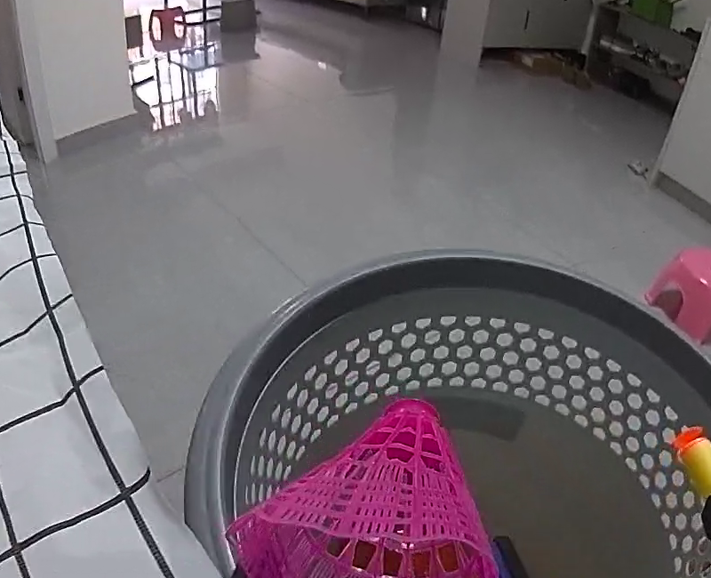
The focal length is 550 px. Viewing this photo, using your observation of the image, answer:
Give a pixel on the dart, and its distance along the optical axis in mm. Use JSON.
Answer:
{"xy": [707, 469], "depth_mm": 150}

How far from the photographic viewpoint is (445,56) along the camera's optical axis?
3.36 metres

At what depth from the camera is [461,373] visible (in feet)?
1.06

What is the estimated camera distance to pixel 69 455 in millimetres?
149

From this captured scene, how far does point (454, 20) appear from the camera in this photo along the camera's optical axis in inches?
126.81

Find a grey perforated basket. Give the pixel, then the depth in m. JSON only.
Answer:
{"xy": [556, 287], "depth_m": 0.285}

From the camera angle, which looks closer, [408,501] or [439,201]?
[408,501]

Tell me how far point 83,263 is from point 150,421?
656 mm

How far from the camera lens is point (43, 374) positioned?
17.5cm

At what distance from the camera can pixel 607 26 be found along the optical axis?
131.99 inches

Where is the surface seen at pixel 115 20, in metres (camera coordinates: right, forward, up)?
(-0.956, 1.886, 1.146)

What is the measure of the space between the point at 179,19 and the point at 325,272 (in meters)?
3.45

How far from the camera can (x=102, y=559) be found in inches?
4.89

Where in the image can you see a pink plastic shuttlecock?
(379, 546)

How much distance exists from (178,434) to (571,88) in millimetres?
3196

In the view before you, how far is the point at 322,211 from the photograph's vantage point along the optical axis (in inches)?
66.62

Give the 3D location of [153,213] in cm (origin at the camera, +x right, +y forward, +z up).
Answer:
(-63.8, 165.5, 26.1)

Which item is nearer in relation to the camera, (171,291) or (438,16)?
(171,291)

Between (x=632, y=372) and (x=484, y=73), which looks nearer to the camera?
(x=632, y=372)

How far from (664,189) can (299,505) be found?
98.42 inches
